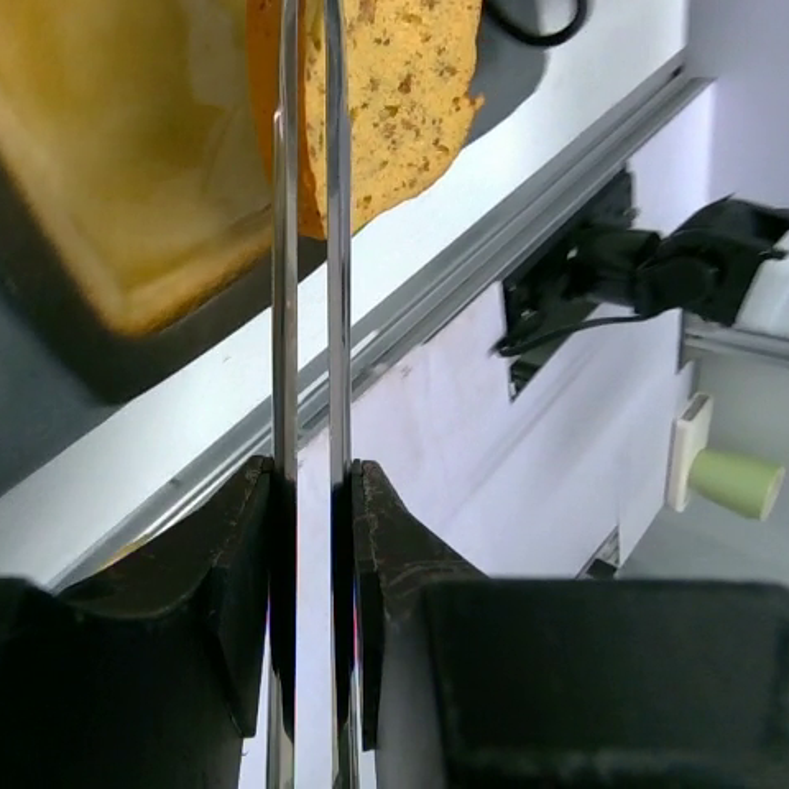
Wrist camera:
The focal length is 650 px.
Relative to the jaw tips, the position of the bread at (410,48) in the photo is higher.
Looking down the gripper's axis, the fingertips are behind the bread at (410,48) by 135 millimetres.
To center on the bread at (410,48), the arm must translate right.
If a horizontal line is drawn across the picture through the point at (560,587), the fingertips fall above it.
